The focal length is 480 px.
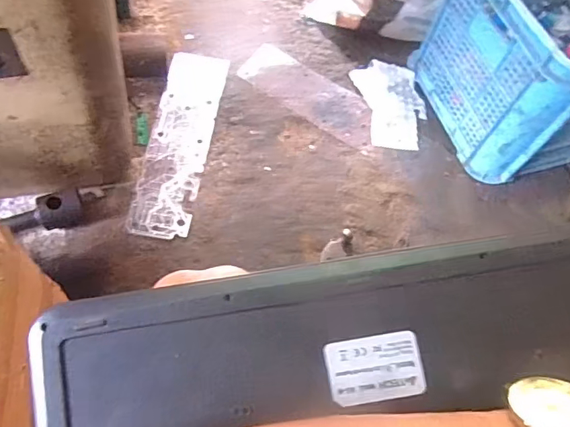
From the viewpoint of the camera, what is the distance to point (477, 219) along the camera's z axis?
919 millimetres

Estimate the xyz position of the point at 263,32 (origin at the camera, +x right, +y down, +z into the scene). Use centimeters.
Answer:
(-4.6, -38.9, 103.7)

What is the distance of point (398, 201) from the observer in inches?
36.45

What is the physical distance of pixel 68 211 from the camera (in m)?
0.76

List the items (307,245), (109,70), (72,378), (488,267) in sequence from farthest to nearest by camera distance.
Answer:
(307,245) → (109,70) → (488,267) → (72,378)

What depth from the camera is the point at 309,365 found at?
12.12 inches

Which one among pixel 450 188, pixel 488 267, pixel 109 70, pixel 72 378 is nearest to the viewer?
pixel 72 378

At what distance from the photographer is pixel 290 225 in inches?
34.35

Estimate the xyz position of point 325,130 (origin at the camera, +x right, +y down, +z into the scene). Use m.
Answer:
(0.081, -0.167, 0.979)

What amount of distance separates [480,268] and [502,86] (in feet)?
1.95

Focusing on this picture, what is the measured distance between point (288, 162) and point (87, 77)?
17.25 inches

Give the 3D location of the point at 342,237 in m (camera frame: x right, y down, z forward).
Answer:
(0.101, 0.042, 0.865)

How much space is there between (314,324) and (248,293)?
47mm

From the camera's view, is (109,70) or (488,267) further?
(109,70)

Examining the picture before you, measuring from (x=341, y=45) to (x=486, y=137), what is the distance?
383mm

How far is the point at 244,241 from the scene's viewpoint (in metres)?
0.85

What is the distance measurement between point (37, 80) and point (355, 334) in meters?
0.47

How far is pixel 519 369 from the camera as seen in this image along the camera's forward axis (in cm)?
31.8

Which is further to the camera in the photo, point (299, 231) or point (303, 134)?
point (303, 134)

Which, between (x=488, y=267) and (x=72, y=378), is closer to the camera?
(x=72, y=378)

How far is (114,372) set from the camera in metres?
0.30

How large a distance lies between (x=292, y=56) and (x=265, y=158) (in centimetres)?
25.0

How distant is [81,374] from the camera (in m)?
0.29
